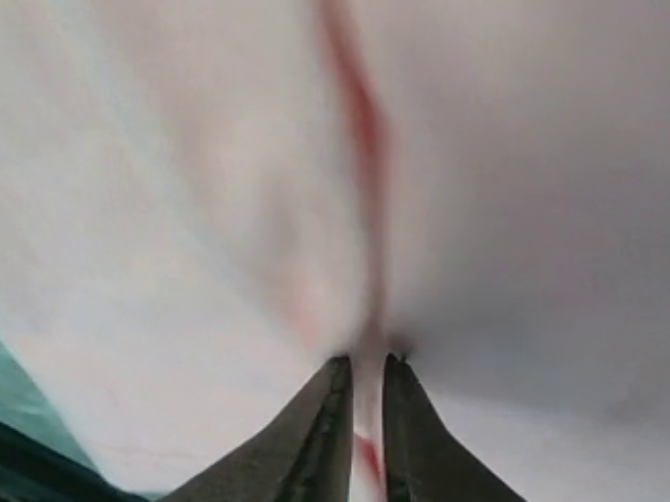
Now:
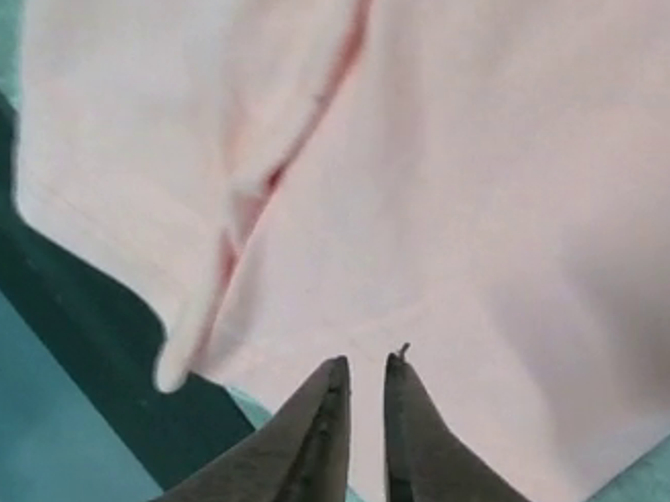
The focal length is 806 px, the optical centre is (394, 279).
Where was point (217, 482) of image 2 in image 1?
on the gripper
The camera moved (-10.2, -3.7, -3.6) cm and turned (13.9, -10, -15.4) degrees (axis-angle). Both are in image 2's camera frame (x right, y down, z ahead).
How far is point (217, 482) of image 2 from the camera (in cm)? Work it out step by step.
Same point in image 1: it moves with the camera, so can't triangulate
Depth by eye ≈ 8.9 cm
